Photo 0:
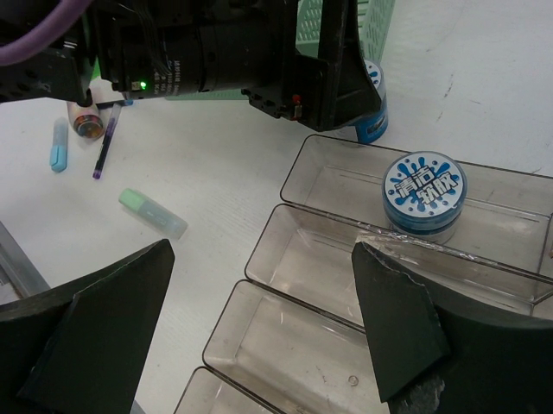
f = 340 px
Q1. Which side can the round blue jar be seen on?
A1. right

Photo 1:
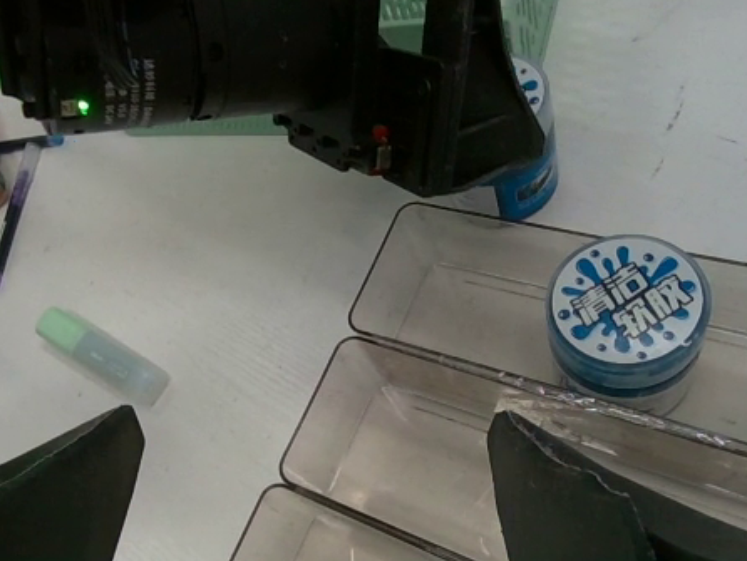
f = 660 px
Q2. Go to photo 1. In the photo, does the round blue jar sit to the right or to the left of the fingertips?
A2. right

